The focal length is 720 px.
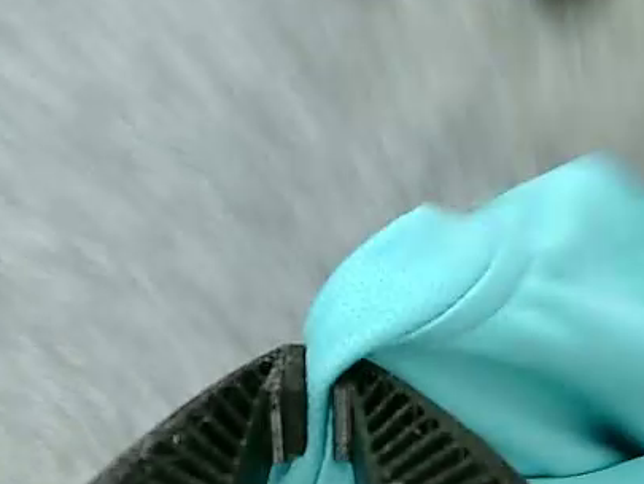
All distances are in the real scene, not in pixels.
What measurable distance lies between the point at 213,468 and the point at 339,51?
0.654 feet

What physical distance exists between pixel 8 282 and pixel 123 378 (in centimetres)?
5.3

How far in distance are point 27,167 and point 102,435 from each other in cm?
10.0

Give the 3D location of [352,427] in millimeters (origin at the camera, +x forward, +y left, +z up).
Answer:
(117, -5, -30)

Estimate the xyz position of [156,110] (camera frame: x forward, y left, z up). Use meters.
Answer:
(0.264, 0.060, 0.047)

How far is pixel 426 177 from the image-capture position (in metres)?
0.27

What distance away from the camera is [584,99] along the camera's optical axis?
273 millimetres

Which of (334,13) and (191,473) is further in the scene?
(334,13)

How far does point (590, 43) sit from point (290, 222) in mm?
133

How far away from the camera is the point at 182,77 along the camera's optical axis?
0.878 ft

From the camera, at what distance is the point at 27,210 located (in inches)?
10.40

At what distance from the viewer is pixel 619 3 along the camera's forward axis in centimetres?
27.3

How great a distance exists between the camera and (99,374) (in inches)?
10.41

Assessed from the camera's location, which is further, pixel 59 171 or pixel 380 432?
pixel 59 171

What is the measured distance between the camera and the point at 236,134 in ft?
0.87

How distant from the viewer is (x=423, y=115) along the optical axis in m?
0.27

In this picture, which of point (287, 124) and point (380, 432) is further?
point (287, 124)

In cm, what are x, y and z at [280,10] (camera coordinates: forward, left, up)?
(27.0, 1.5, 8.6)

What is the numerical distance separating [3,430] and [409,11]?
0.699ft

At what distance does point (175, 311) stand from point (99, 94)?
83 millimetres

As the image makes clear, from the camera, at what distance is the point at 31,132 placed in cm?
26.4
